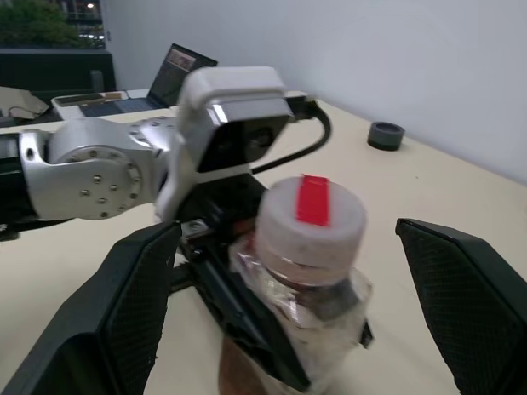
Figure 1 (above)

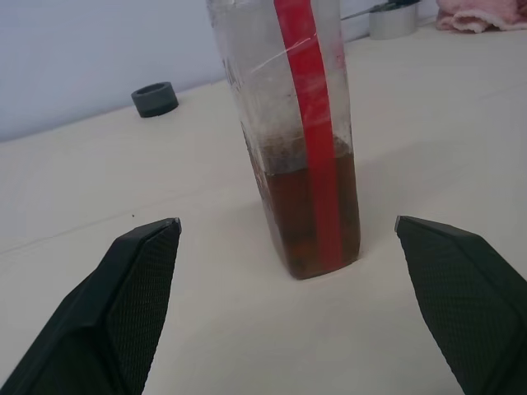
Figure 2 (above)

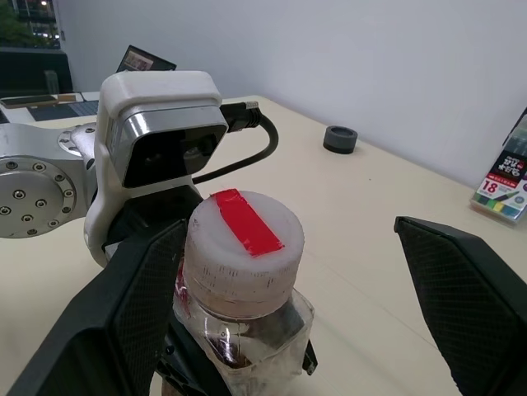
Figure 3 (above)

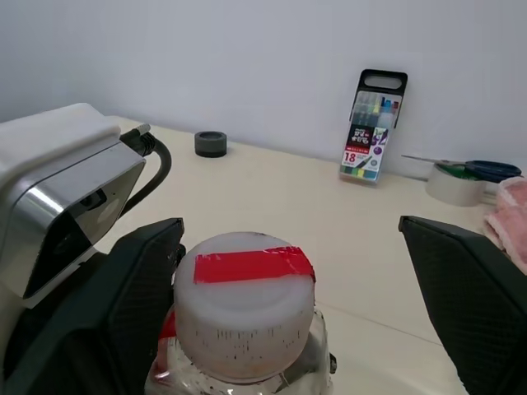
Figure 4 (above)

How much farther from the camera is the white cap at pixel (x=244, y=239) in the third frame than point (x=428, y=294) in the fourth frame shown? 0.9in
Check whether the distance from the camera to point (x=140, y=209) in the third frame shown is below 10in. Yes
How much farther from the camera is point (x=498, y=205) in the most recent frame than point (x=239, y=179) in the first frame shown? 10.5in
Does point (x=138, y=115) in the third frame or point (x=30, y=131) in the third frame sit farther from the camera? Point (x=30, y=131) in the third frame
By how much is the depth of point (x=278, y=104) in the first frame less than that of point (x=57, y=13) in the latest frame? 25.9in
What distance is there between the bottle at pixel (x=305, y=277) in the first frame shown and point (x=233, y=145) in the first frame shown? 2.7in
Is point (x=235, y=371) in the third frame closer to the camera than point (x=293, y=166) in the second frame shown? Yes
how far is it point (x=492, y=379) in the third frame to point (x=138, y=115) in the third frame 4.8in
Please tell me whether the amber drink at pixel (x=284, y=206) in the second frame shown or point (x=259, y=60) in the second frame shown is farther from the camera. The amber drink at pixel (x=284, y=206) in the second frame shown
